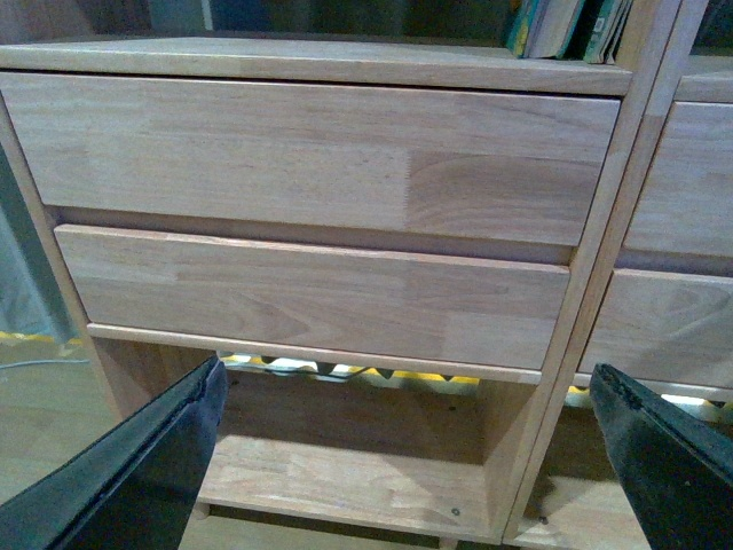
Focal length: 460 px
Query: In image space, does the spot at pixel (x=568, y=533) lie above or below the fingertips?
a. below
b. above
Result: a
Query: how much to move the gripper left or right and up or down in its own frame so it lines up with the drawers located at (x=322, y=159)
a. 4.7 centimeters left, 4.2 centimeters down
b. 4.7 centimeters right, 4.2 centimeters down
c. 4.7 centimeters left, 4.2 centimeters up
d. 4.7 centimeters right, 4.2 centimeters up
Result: a
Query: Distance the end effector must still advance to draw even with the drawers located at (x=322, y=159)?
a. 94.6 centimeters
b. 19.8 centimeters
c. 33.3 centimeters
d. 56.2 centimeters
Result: c
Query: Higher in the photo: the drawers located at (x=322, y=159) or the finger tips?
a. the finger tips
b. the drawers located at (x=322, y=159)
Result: b
